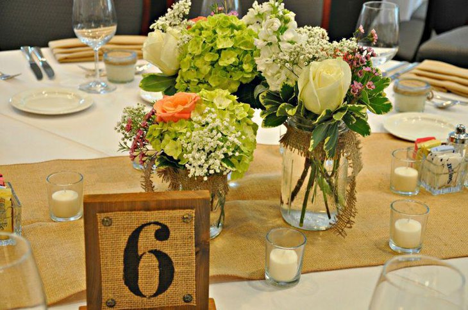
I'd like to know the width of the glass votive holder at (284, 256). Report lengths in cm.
I'd put it at 4.1 centimetres.
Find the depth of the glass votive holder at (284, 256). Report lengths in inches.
I'd say 41.3 inches.
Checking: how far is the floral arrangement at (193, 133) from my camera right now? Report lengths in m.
I'd estimate 1.044 metres.
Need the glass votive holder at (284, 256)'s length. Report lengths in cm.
Roughly 6.5 centimetres at its longest.
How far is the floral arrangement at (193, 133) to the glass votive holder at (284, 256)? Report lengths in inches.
Approximately 6.7 inches.
